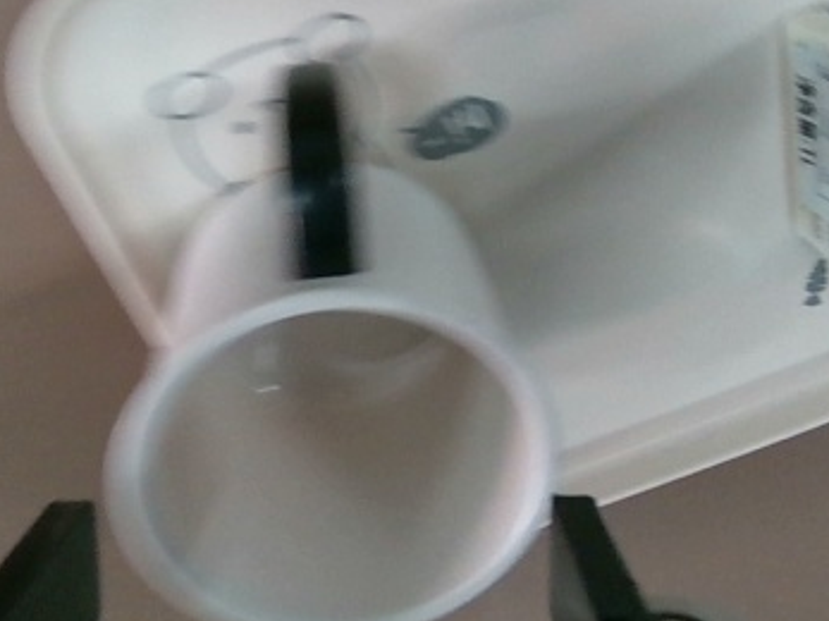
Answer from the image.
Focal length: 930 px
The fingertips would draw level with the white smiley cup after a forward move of 0.101 m.
